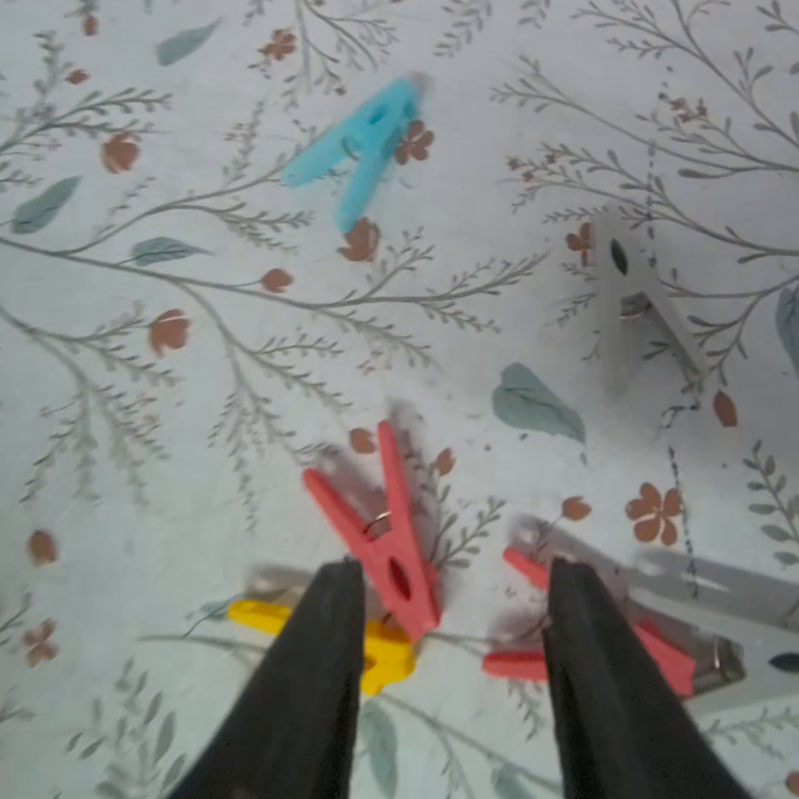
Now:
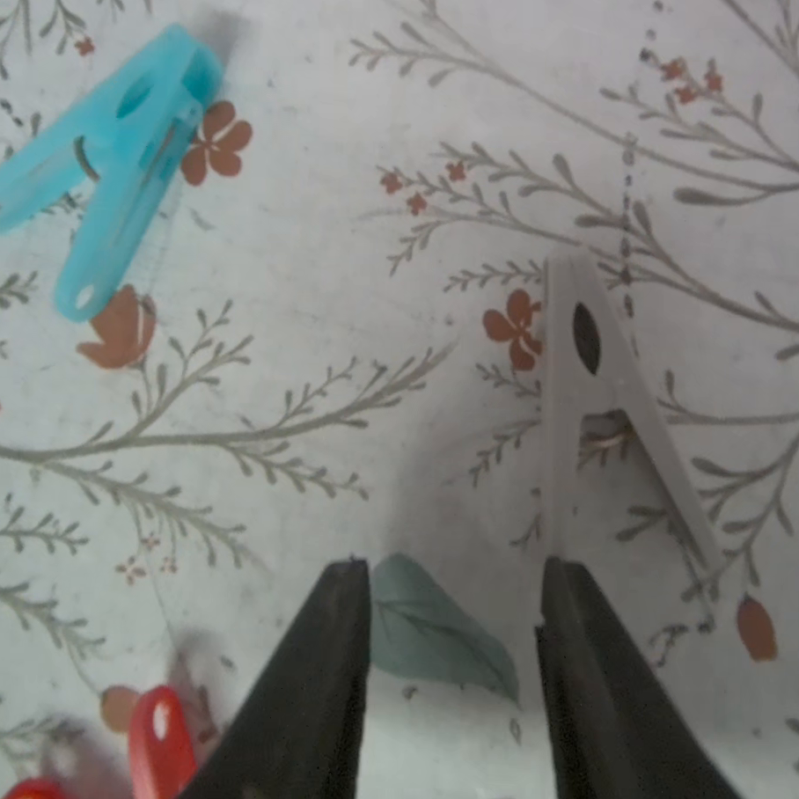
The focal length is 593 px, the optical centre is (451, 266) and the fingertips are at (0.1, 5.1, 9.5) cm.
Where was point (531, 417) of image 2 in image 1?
[593, 292]
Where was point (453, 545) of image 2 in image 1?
[549, 358]
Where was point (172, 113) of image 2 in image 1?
[396, 124]
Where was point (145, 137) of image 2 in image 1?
[384, 136]
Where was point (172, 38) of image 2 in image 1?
[398, 85]
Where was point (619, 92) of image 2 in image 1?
[646, 116]
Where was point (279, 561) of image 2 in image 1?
[448, 365]
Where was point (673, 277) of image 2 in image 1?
[677, 217]
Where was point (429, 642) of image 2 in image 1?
[535, 411]
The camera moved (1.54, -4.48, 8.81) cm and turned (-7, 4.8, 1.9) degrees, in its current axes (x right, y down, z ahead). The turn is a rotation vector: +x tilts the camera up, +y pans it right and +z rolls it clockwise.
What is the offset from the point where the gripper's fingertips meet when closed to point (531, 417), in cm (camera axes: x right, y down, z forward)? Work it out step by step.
Match in image 1: (593, 292)
Lens distortion: small
Corrected for the turn = (593, 292) rotated by (7, -4.8, -1.9) degrees = (541, 216)
Disparity in y = 216 - 417 = -201 px
Pixels from centre = 216 - 266 = -50 px
Depth = (focal length * move down - pixels from centre * move ahead) / disparity = (593 * (-4.48) - (-50) * 8.81) / (-201) = (-2656.64 - (-440.5)) / (-201) = -2216.14 / (-201) = 11.0 cm
Right of the camera: about 1.5 cm
Down from the camera: about 2.6 cm
From the fingertips = (right, down, depth) - fingertips = (1.5, 2.6, 11.0) - (0.1, 5.1, 9.5) = (1.4, -2.5, 1.5) cm
Between the fingers? no
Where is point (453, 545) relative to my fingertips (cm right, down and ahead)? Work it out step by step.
Match in image 1: (549, 358)
Lens distortion: small
Corrected for the turn = (549, 358) rotated by (7, -4.8, -1.9) degrees = (499, 282)
Disparity in y = 282 - 545 = -263 px
Pixels from centre = 282 - 266 = 16 px
Depth = (focal length * move down - pixels from centre * move ahead) / disparity = (593 * (-4.48) - 16 * 8.81) / (-263) = (-2656.64 - 140.96) / (-263) = -2797.6 / (-263) = 10.6 cm
Right of the camera: about 0.0 cm
Down from the camera: about 4.7 cm
From the fingertips = (right, down, depth) - fingertips = (0.0, 4.7, 10.6) - (0.1, 5.1, 9.5) = (-0.1, -0.4, 1.1) cm
Between the fingers? maybe
